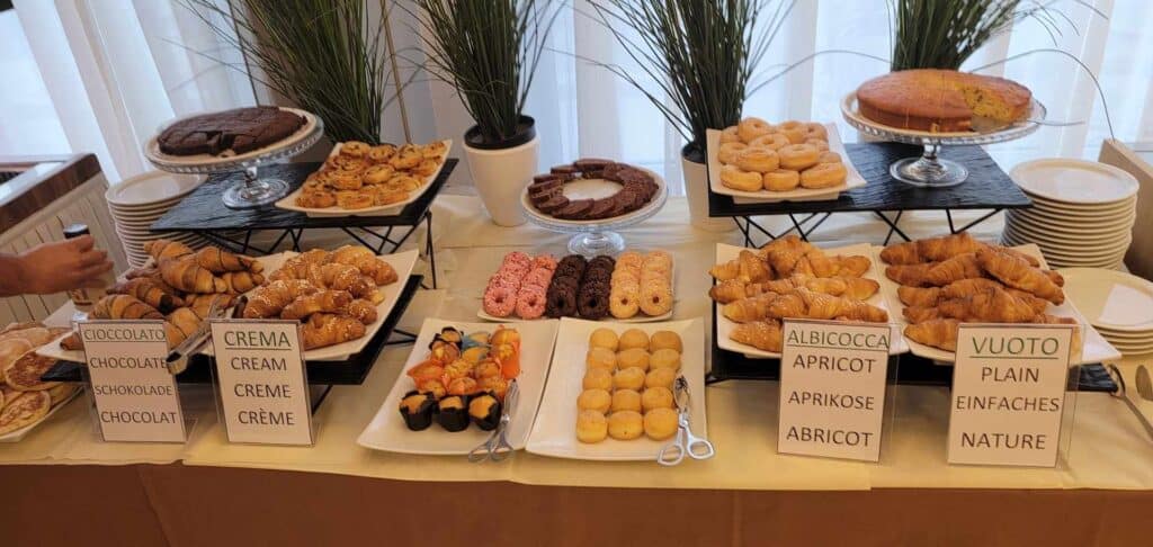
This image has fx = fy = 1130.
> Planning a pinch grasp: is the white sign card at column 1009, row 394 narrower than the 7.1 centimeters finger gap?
nope
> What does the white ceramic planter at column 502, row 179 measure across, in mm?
Just about 140 millimeters.
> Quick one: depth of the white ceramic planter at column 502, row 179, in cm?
It's about 207.0 centimeters away.
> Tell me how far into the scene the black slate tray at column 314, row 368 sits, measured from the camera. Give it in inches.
The black slate tray at column 314, row 368 sits about 61.6 inches away.
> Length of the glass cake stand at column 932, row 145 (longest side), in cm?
around 31.0 centimeters
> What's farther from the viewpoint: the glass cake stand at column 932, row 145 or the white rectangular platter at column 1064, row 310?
The farther one is the glass cake stand.
